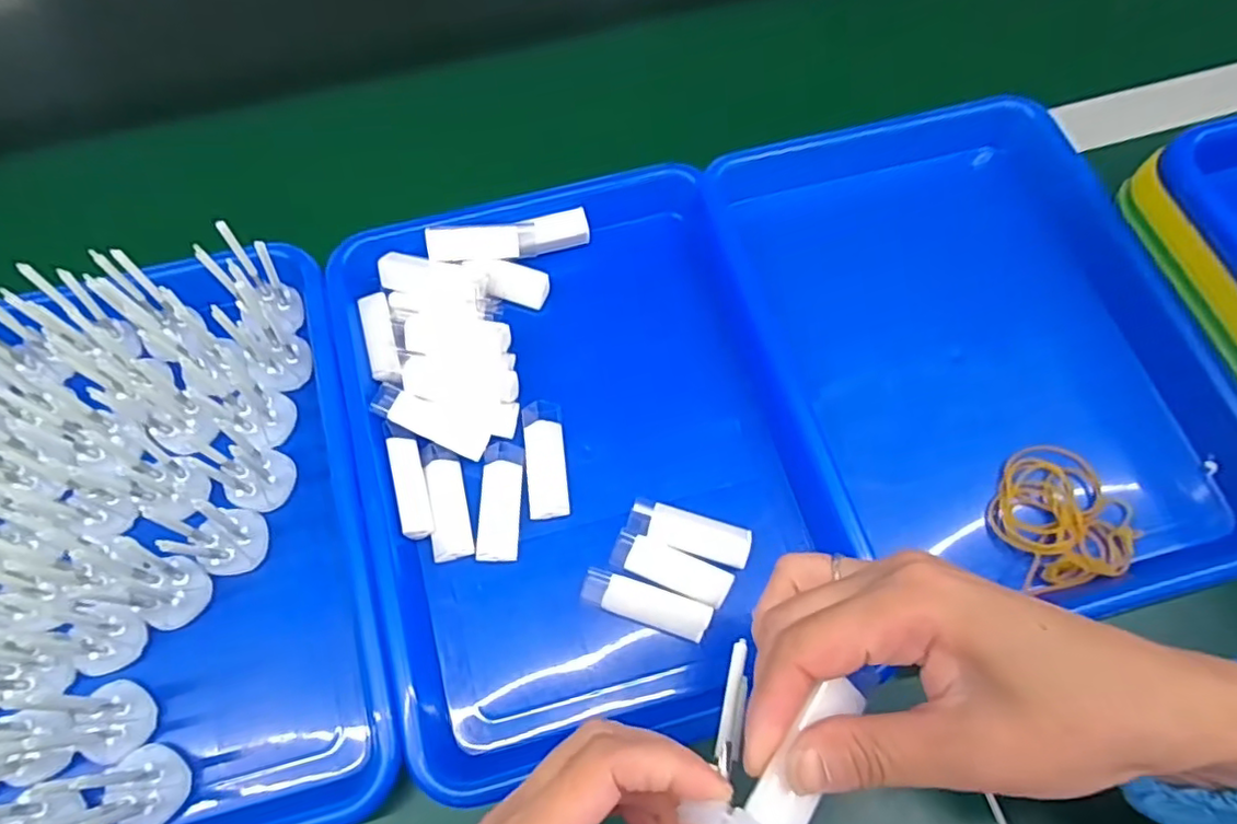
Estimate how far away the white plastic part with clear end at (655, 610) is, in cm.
33.9
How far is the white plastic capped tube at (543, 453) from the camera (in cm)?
36.5
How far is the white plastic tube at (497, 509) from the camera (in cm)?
35.9
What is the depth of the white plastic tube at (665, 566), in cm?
34.3
